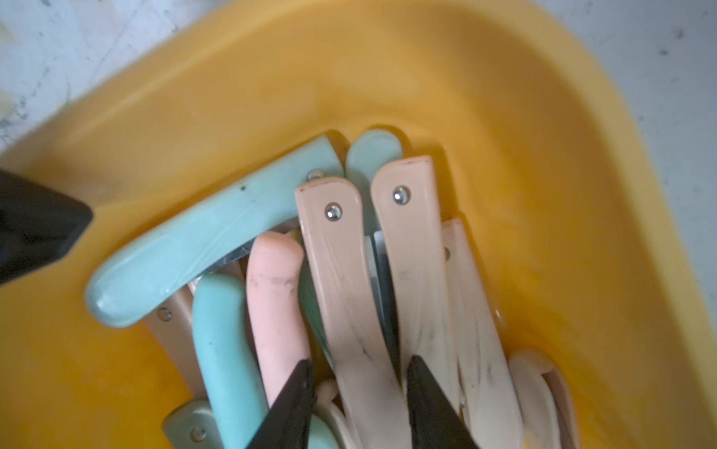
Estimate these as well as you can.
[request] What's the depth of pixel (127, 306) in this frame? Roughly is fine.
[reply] 0.09 m
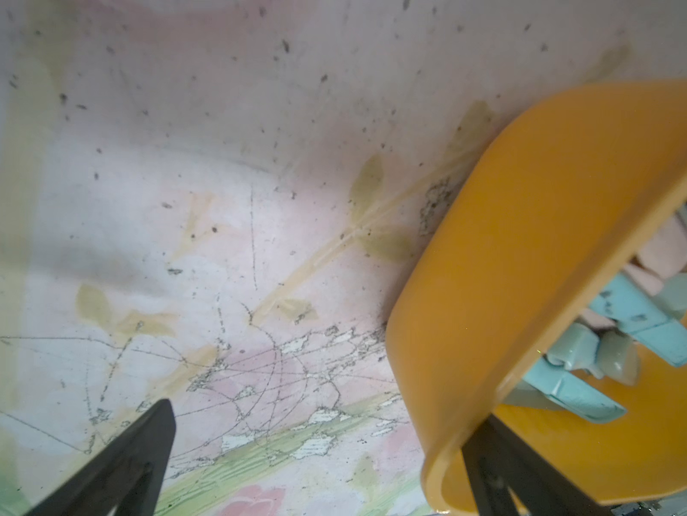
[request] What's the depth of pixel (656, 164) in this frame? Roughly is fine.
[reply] 0.06 m
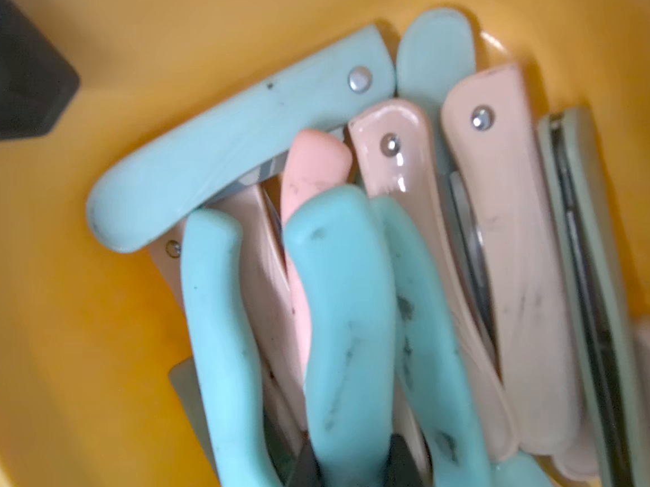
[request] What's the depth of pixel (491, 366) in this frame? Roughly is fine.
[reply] 0.10 m
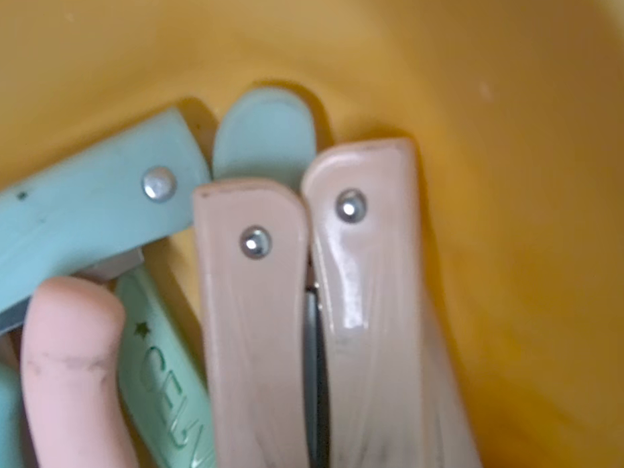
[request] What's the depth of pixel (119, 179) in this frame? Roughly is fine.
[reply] 0.08 m
